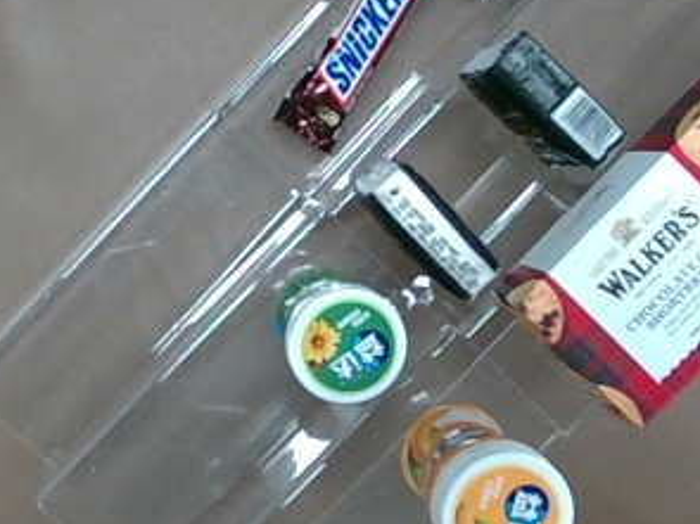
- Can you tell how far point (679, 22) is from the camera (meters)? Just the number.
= 0.601
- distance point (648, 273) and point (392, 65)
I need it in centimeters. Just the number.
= 22.2
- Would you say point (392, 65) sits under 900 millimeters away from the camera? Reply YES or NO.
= YES
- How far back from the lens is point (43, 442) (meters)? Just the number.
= 0.567
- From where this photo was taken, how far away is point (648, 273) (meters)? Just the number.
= 0.424
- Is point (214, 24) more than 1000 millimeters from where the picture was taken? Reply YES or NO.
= NO
